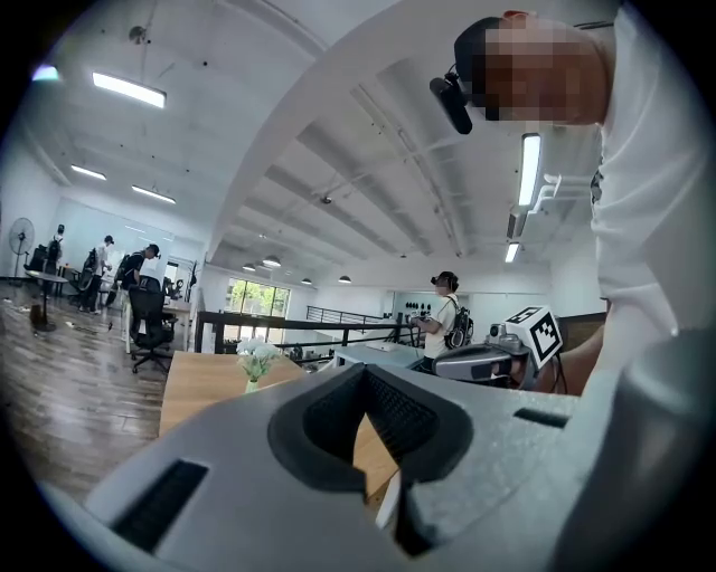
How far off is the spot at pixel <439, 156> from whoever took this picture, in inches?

Estimated at 79.1 inches.

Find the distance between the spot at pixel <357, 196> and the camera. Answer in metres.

Maybe 3.661 metres.

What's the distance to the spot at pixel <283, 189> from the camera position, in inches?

137.7 inches or so.

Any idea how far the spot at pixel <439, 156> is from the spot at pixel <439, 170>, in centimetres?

Roughly 26.3 centimetres.

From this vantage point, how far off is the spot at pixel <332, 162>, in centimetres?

Approximately 249.5 centimetres.

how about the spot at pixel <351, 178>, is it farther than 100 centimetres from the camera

Yes.

